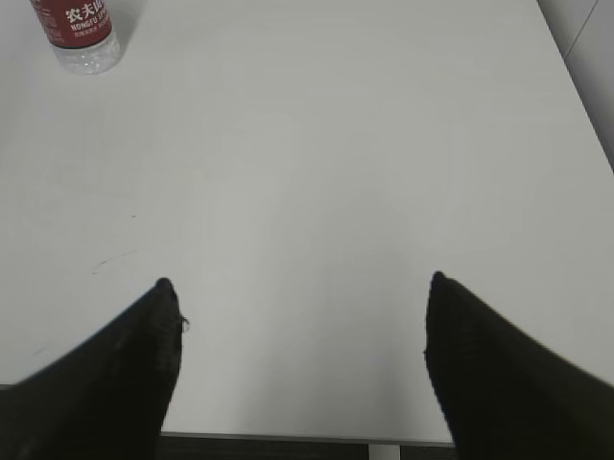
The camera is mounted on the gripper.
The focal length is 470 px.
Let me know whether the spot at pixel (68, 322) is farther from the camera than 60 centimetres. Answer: No.
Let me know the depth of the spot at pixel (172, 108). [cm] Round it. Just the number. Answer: 45
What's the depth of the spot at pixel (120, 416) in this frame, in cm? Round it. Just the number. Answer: 8
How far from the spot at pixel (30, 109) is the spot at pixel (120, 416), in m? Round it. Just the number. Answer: 0.45
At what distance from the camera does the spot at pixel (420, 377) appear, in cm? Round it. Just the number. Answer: 31
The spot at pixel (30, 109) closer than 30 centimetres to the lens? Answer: No.
